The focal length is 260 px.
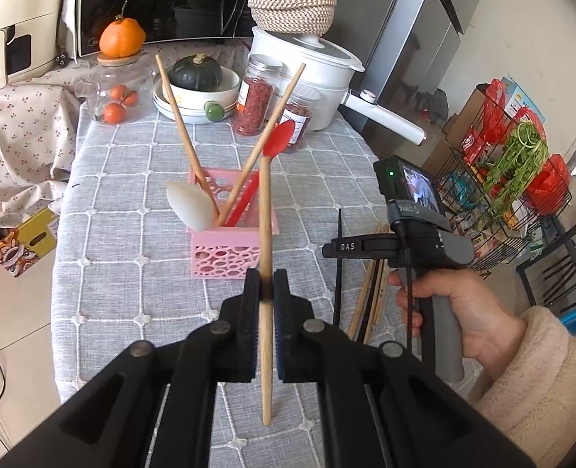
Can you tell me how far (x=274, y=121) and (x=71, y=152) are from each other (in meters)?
0.48

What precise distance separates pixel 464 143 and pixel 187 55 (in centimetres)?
74.5

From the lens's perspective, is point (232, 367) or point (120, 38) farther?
point (120, 38)

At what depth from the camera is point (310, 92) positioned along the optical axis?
374mm

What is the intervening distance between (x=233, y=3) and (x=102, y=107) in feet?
1.24

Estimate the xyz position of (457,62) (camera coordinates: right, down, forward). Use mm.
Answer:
(1840, -1701, 1765)

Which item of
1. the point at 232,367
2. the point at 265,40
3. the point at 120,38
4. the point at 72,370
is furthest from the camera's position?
the point at 265,40

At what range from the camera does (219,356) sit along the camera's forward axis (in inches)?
2.81

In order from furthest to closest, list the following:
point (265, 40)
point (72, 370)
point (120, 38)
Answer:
point (265, 40) → point (120, 38) → point (72, 370)

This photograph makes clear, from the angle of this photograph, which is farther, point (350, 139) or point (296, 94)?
point (350, 139)

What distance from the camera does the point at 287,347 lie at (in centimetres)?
7.6

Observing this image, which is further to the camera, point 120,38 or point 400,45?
point 400,45

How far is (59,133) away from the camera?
0.33 m

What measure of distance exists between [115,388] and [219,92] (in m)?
0.43

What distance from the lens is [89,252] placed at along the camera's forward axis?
22.9 centimetres

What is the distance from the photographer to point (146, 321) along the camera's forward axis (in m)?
0.22

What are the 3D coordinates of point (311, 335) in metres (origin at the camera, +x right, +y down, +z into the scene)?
(0.008, 0.033, 0.078)

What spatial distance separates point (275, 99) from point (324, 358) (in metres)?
0.45

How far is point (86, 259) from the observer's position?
0.22 meters

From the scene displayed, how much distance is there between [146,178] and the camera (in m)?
0.31

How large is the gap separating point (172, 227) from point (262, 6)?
1.339ft

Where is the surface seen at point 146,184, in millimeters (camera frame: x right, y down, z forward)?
(-194, -67, 308)

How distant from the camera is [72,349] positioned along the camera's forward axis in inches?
6.51
